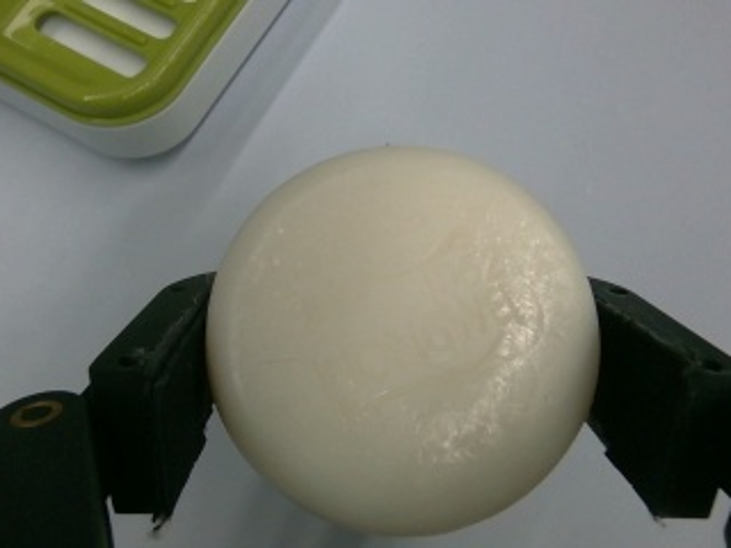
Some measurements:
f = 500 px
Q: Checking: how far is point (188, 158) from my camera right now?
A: about 6.5 inches
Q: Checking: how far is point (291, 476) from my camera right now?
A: about 2.7 inches
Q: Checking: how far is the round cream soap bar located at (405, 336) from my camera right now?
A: about 2.9 inches
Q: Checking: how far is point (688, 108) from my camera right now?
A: about 7.5 inches
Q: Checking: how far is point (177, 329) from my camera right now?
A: about 2.9 inches
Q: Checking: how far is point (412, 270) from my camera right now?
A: about 3.0 inches
